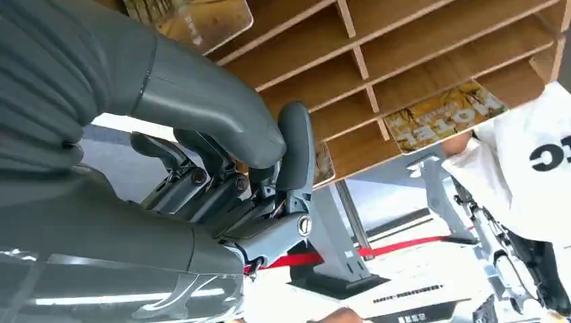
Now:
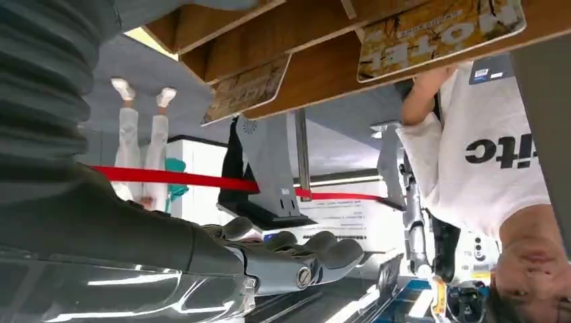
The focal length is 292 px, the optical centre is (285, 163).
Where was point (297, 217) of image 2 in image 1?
[368, 278]
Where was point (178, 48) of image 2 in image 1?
moved
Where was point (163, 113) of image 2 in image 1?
hidden
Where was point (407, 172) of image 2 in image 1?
[464, 202]
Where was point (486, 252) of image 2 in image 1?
out of view
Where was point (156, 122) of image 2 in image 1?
hidden
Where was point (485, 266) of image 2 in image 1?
out of view
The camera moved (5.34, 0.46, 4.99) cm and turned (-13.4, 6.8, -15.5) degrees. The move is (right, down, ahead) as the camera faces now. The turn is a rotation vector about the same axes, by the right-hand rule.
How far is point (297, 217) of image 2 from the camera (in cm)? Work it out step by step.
Match in image 1: (368, 278)
Lens distortion: small
Without the rotation = (368, 278) rotated by (13.4, -6.8, 15.5) degrees = (306, 215)
Shift in x = 306 − 297 = 9 px, too small to triangulate
Depth ≈ 145.3 cm
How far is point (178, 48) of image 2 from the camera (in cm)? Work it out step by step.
Match in image 1: it moved, so can't triangulate
Depth ≈ 17.4 cm
